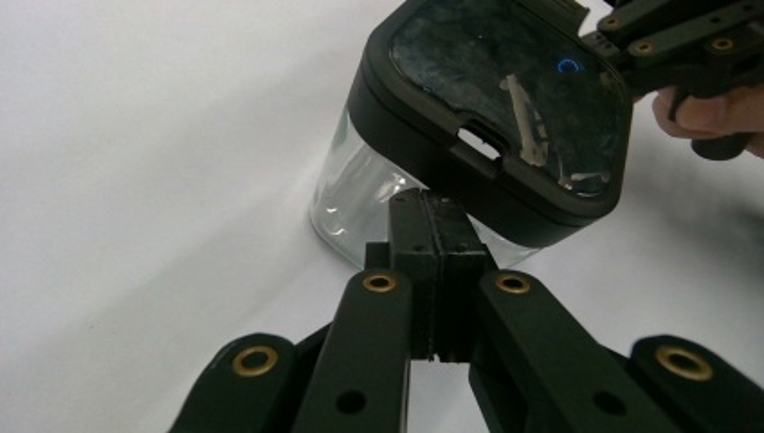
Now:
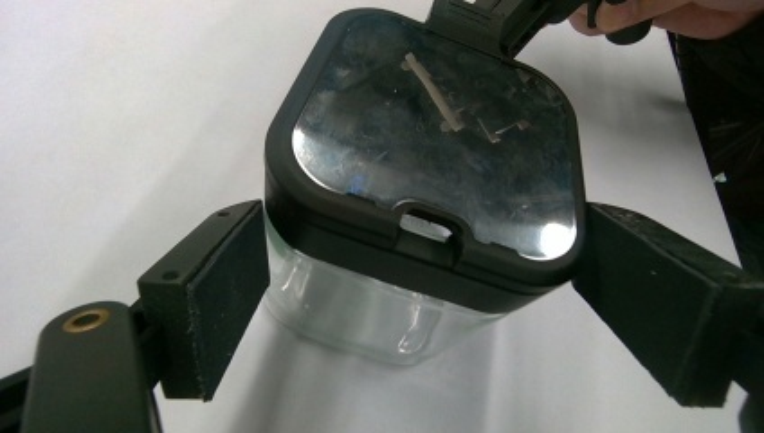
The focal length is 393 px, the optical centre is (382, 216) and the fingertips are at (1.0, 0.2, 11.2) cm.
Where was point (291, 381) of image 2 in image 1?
[301, 279]
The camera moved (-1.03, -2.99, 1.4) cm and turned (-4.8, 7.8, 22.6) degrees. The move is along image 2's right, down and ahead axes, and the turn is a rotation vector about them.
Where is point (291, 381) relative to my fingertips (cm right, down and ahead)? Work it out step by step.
Match in image 1: (301, 279)
Lens distortion: small
Without the rotation = (301, 279) rotated by (4.8, -7.8, -22.6) degrees = (271, 285)
Disparity in y = 285 - 381 = -96 px
Pixels from centre = 285 - 216 = 69 px
Depth = (focal length * move down - pixels from centre * move ahead) / disparity = (393 * (-2.99) - 69 * 1.4) / (-96) = (-1175.07 - 96.6) / (-96) = -1271.67 / (-96) = 13.2 cm
Right of the camera = (x - centre x) * depth / focal length = (291 - 382) * 13.2 / 393 = -3.1 cm
Down from the camera = (y - centre y) * depth / focal length = (381 - 216) * 13.2 / 393 = 5.5 cm
Offset = (right, down, depth) - fingertips = (-3.1, 5.5, 13.2) - (1.0, 0.2, 11.2) = (-4.1, 5.3, 2.0) cm
Between the fingers? no
